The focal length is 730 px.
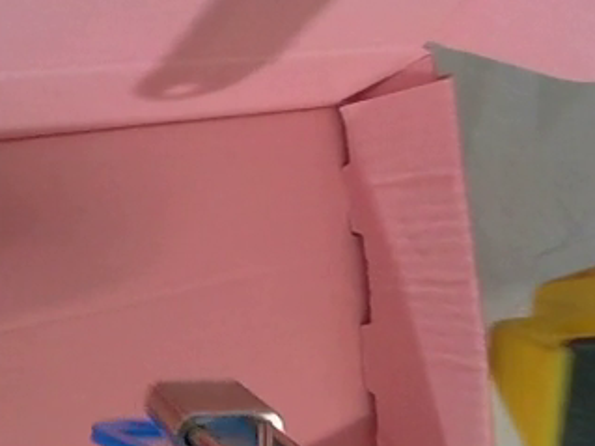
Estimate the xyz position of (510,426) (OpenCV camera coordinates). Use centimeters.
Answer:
(7.0, 6.7, 24.2)

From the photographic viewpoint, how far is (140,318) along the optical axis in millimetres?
176

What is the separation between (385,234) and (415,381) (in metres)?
0.04

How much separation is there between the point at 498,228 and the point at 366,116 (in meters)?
0.07

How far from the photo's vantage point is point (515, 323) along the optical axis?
187mm

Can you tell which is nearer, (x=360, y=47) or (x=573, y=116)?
(x=360, y=47)

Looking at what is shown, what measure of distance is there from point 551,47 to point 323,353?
0.10 m

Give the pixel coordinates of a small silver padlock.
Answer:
(215, 417)

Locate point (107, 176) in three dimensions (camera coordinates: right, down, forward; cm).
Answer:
(-4.5, -1.1, 17.3)

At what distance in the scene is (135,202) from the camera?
17.7cm

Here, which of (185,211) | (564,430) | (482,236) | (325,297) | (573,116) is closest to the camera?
(564,430)

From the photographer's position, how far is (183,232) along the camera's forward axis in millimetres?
183

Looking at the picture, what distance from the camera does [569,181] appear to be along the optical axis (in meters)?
0.26

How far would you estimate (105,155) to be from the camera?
6.82 inches

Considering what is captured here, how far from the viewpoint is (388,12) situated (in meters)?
0.15

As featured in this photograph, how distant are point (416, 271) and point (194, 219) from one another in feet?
0.19

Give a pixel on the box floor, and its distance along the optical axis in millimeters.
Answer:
[47, 344], 165 millimeters

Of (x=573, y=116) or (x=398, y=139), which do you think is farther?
(x=573, y=116)

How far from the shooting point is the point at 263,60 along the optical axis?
0.514ft
